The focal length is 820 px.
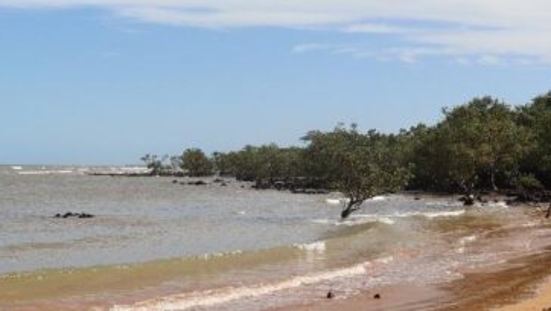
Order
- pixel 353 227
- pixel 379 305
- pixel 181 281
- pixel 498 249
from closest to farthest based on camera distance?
1. pixel 379 305
2. pixel 181 281
3. pixel 498 249
4. pixel 353 227

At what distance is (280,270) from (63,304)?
731 cm

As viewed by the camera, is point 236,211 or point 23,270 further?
point 236,211

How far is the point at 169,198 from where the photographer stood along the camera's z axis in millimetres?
77586

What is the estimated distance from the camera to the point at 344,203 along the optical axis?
63643 millimetres

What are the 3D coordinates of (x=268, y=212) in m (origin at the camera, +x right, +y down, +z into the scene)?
(-0.44, 3.89, 55.87)

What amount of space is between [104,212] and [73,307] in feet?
131

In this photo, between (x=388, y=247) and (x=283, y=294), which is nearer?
(x=283, y=294)

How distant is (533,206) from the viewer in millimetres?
53083

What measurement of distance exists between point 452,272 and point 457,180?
47.9 meters

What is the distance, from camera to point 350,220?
151 ft

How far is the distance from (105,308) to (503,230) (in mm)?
22360

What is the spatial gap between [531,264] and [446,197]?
4964cm

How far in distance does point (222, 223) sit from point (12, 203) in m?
27.5

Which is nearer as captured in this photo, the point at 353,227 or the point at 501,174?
the point at 353,227

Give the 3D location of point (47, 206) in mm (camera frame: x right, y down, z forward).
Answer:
(-17608, 3948, 64084)

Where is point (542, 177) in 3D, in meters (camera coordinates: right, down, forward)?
(22.12, 1.83, 66.95)

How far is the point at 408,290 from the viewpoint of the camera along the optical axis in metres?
19.2

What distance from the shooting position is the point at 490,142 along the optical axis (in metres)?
59.8

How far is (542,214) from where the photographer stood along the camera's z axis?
148 ft

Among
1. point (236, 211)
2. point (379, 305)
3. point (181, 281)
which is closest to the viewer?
point (379, 305)

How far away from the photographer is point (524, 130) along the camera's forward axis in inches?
2482

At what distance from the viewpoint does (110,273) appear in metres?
23.0
